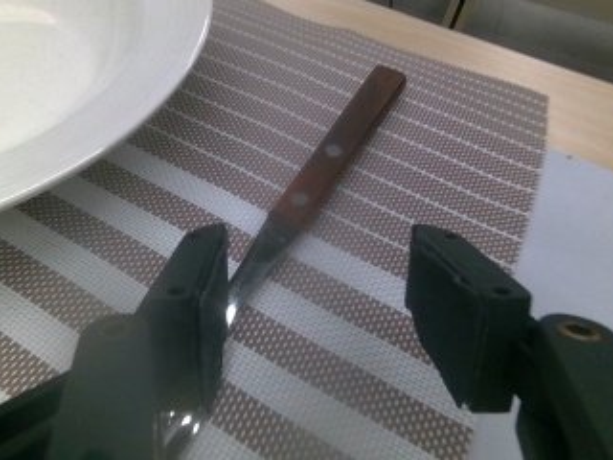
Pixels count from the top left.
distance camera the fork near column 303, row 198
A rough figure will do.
Approx. 15 cm.
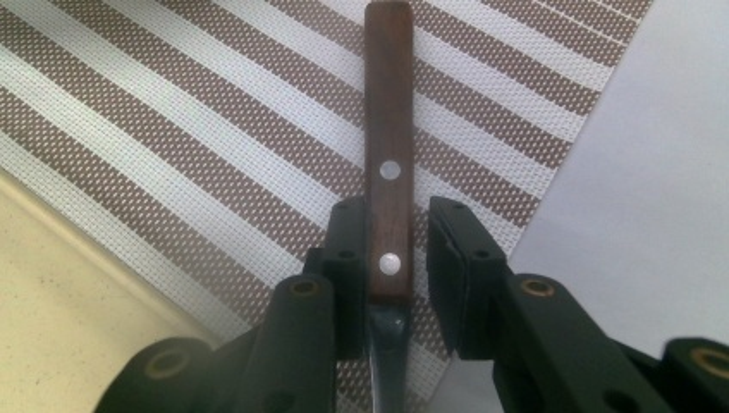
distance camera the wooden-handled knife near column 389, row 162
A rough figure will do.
Approx. 9 cm.
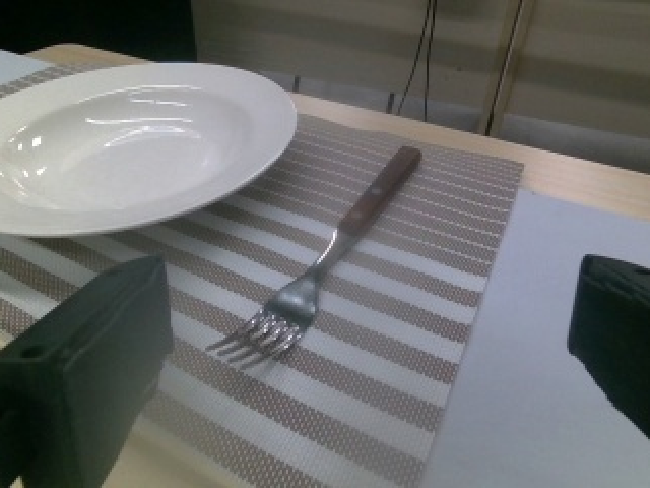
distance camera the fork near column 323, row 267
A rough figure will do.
Approx. 23 cm.
